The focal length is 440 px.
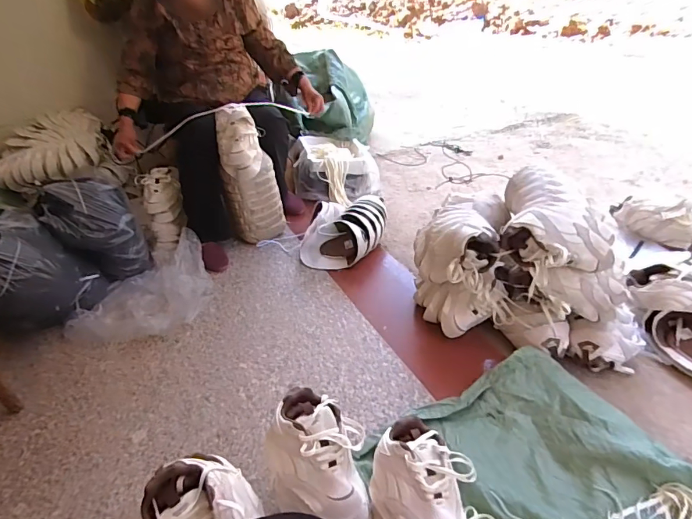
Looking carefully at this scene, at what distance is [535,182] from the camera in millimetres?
1098

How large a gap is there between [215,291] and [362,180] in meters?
0.77

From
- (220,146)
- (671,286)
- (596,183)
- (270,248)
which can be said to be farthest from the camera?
(596,183)

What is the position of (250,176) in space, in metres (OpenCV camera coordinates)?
(-0.298, -0.259, 1.345)

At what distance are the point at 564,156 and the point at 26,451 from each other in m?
2.41

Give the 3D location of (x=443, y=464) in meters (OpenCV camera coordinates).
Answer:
(0.165, 0.350, 0.764)

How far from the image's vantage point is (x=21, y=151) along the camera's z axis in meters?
1.45

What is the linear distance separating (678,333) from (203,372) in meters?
1.19

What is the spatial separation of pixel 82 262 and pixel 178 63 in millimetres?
759

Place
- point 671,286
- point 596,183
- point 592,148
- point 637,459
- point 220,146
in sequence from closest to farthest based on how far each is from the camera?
point 637,459 < point 671,286 < point 220,146 < point 596,183 < point 592,148

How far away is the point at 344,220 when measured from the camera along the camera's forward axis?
1415 millimetres

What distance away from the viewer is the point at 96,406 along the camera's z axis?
39.50 inches

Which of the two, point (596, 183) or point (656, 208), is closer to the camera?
point (656, 208)

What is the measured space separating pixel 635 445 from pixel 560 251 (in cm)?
38.1

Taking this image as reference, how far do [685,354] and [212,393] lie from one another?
44.90 inches

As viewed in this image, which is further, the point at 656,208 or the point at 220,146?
the point at 656,208

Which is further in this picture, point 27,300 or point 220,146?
point 220,146

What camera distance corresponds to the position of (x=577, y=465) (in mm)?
840

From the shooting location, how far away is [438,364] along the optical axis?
42.96 inches

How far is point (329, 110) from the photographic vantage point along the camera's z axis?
193.4 centimetres

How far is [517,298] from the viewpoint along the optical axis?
1.10 meters

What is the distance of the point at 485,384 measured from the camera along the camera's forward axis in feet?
3.23

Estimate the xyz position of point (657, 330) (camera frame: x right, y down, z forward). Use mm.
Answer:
(798, 182, 1186)
